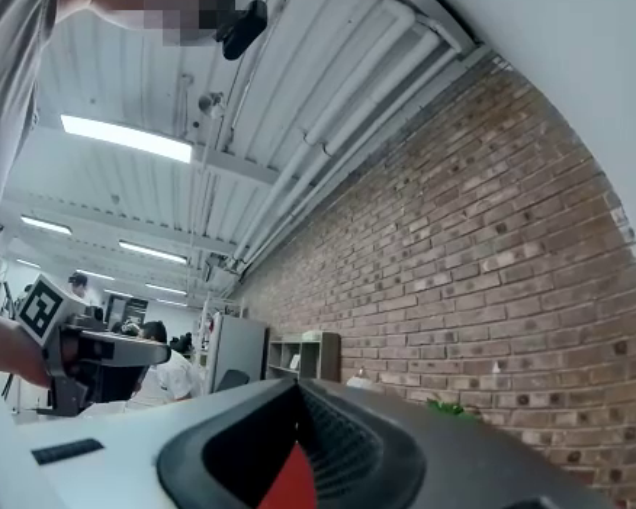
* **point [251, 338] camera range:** 2.2 m
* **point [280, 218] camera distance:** 2.4 m
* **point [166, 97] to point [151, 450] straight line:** 2.3 m
